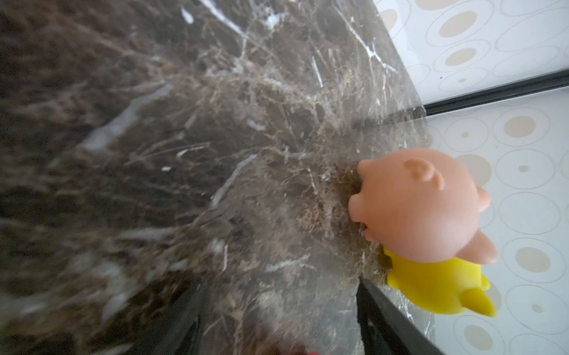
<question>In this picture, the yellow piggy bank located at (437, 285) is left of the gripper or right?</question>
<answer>right</answer>
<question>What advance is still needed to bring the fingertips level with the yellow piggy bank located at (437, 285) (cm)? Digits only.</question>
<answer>9.9</answer>
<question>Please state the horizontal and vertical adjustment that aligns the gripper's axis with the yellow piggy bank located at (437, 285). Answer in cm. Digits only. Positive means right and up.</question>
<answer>[19.1, -13.3]</answer>
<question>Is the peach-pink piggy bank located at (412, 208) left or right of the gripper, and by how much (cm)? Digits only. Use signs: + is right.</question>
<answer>11.5</answer>
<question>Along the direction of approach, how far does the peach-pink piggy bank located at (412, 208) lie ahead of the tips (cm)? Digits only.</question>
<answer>8.1</answer>
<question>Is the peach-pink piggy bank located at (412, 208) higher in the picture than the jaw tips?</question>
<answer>yes</answer>
